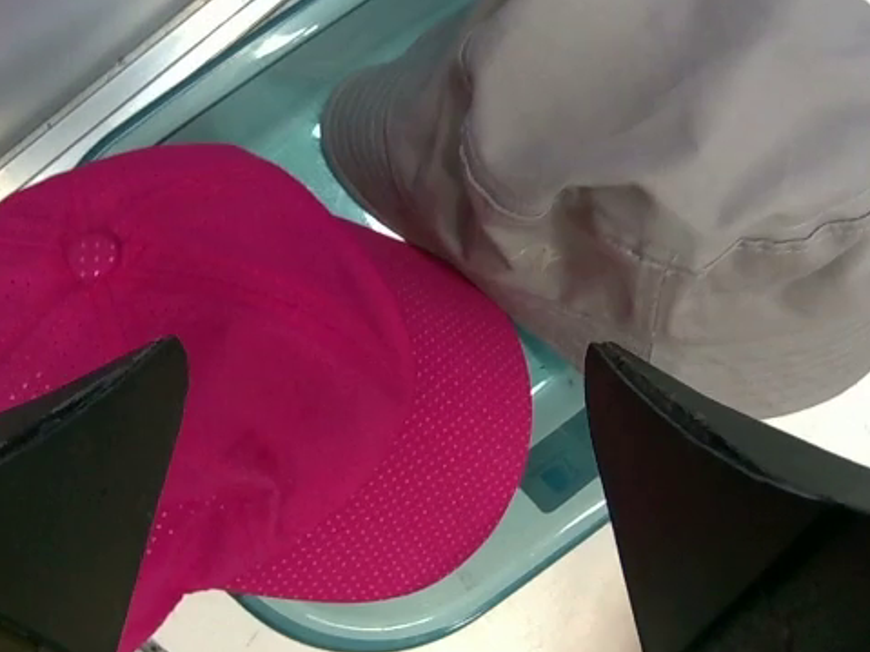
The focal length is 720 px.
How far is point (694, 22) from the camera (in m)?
0.22
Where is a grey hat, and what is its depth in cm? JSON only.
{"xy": [689, 135], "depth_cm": 21.0}
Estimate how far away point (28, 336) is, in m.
0.21
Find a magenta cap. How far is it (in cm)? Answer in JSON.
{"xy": [235, 371], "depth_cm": 21.7}
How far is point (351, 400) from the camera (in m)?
0.25
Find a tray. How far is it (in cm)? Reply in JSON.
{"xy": [380, 625], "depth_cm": 30.0}
